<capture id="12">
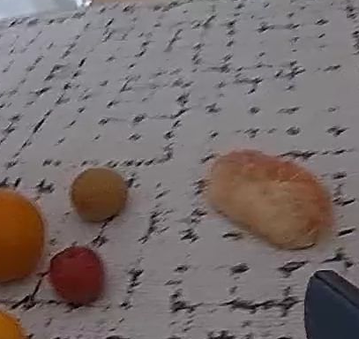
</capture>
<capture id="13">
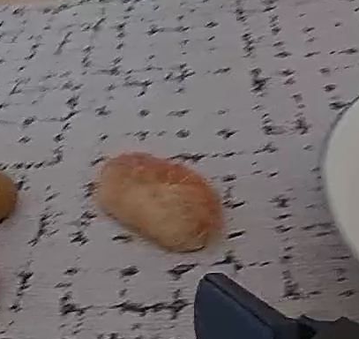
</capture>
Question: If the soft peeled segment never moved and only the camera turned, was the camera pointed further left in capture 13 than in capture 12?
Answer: no

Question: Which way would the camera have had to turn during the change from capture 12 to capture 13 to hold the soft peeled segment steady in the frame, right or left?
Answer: left

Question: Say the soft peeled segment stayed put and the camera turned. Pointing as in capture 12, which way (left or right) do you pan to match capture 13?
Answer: right

